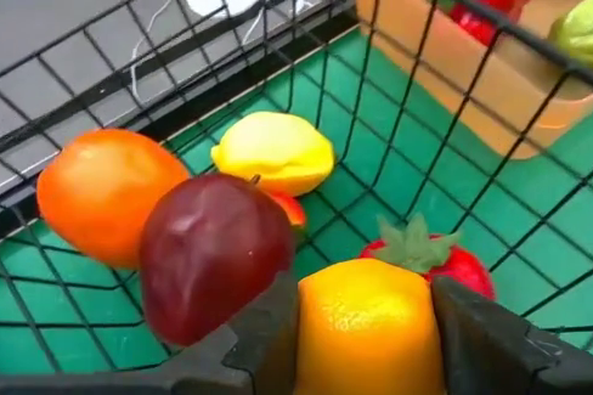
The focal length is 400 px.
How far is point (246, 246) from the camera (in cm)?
16.0
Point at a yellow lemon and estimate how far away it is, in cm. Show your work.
Location: (275, 154)
Endpoints: (228, 131), (330, 173)
Size in the image = sqrt((330 - 228)^2 + (173 - 131)^2) = 110 px
Actual size: about 6.1 cm
Depth = focal length * actual size / size in the image = 400 * 6.1 / 110 = 22.2 cm
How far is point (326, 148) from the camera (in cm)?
22.2
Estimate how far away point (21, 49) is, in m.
0.33
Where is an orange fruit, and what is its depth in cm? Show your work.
Location: (102, 196)
Endpoints: (74, 245), (138, 134)
Size in the image = sqrt((138 - 74)^2 + (245 - 134)^2) = 128 px
Actual size: about 6.3 cm
Depth = focal length * actual size / size in the image = 400 * 6.3 / 128 = 19.7 cm
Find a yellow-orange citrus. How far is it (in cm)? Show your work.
Location: (366, 346)
Endpoints: (298, 348), (440, 348)
Size in the image = 440 - 298 = 142 px
Actual size: about 3.3 cm
Depth = focal length * actual size / size in the image = 400 * 3.3 / 142 = 9.3 cm
